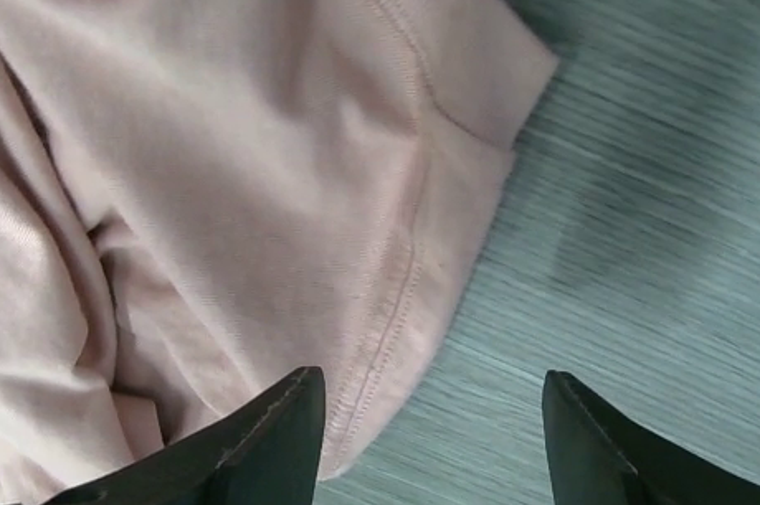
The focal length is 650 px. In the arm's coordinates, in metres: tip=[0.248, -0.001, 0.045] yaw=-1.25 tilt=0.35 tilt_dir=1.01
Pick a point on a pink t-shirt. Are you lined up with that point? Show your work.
Pink t-shirt: pixel (213, 137)
Where the gripper would land: (455, 315)
Error right in the image: about -0.053 m
Error up in the image: about 0.048 m
Image right, in the arm's axes = (cos(yaw), sin(yaw)) = (cos(-1.25), sin(-1.25)) = (0.315, -0.949)
Image up, in the arm's axes = (-sin(yaw), cos(yaw)) = (0.949, 0.315)
Move = error right * image right + error up * image up = -0.053 * (0.315, -0.949) + 0.048 * (0.949, 0.315) = (0.029, 0.065) m
New position = tip + move = (0.248, -0.001) + (0.029, 0.065) = (0.277, 0.064) m
Length of the move = sqrt(0.029^2 + 0.065^2) = 0.071 m
Lined up (within 0.02 m)? 0.071 >= 0.02, so no
